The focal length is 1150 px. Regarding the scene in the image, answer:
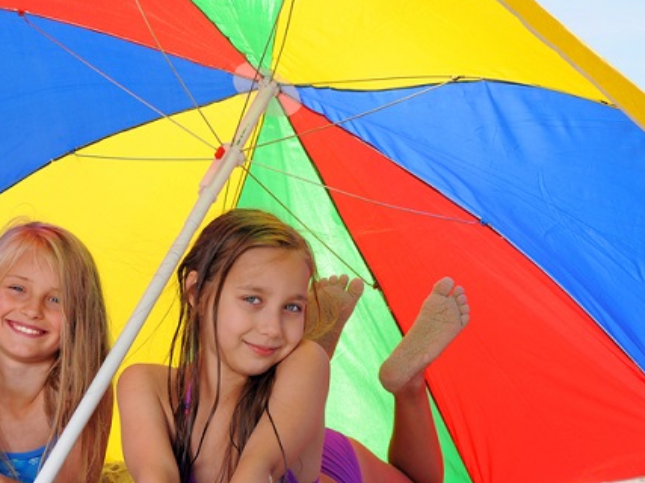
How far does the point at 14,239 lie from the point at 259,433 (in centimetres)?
96

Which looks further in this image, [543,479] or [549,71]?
[543,479]

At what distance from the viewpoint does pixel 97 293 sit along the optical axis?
3.31 meters

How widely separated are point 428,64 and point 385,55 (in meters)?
0.11

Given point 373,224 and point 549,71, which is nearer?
point 549,71

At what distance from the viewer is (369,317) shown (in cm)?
386

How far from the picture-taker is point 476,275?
3.54 metres

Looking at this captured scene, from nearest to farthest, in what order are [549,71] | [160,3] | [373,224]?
[549,71]
[160,3]
[373,224]

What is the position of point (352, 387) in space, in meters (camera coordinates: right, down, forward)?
(0.11, 0.52, 4.07)

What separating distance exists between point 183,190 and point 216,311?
74 cm

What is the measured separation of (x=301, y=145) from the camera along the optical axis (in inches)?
137

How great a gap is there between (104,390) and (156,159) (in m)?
0.95

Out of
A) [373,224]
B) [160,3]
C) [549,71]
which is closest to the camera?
[549,71]

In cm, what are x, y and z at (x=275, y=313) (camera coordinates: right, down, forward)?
(-12, 19, 298)

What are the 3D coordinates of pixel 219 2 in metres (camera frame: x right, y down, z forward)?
(-0.26, -0.61, 2.96)

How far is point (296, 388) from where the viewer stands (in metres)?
2.97

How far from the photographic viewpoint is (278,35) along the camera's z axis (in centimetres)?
294

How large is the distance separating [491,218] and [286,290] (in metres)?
0.65

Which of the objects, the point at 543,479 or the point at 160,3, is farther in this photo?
the point at 543,479

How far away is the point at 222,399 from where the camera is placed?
3.06 meters

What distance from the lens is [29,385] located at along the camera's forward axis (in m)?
3.36

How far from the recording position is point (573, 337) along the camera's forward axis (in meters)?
3.49

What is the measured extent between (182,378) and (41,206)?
90 centimetres
